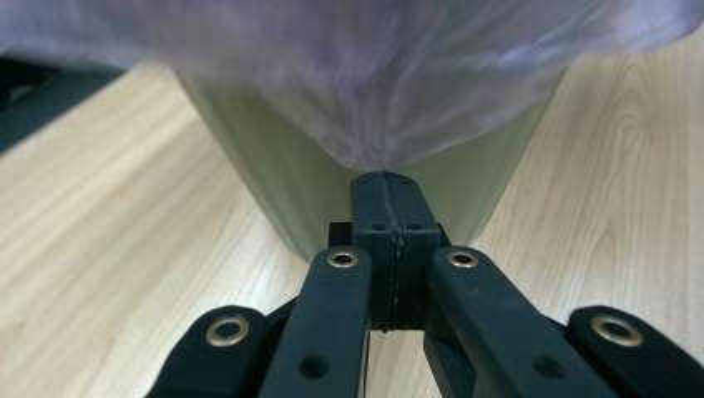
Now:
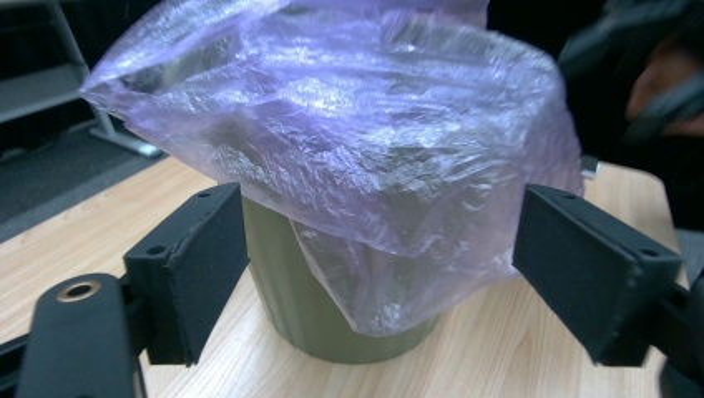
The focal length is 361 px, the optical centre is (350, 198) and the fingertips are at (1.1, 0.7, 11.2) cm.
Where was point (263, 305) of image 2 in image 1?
[267, 220]
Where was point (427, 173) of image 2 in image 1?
out of view
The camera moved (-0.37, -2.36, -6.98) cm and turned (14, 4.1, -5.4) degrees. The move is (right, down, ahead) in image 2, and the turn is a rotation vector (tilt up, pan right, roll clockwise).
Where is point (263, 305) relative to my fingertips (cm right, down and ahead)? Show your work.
Same point in image 1: (267, 220)
Lens distortion: small
Corrected for the turn = (267, 220) rotated by (-14, -4.1, 5.4) degrees = (229, 303)
Parallax in x = 229 - 263 = -34 px
Pixels from centre = 229 - 350 = -121 px
Depth = (focal length * move right - pixels from centre * move ahead) / parallax = (361 * (-0.37) - (-121) * (-6.98)) / (-34) = (-133.57 - 844.58) / (-34) = -978.15 / (-34) = 28.8 cm
Right of the camera: about -7.0 cm
Down from the camera: about 8.7 cm
From the fingertips = (right, down, depth) - fingertips = (-7.0, 8.7, 28.8) - (1.1, 0.7, 11.2) = (-8.1, 8.0, 17.6) cm
Would the fingertips close on that exact spot? no
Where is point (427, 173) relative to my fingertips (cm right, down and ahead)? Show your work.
Same point in image 1: out of view, so can't triangulate
Depth by eye: about 14.2 cm
Right of the camera = (x - centre x) * depth / focal length = (427 - 350) * 14.2 / 361 = 3.0 cm
Down from the camera = (y - centre y) * depth / focal length = (173 - 198) * 14.2 / 361 = -1.0 cm
From the fingertips = (right, down, depth) - fingertips = (3.0, -1.0, 14.2) - (1.1, 0.7, 11.2) = (1.9, -1.7, 3.0) cm
Would the fingertips close on that exact spot? no
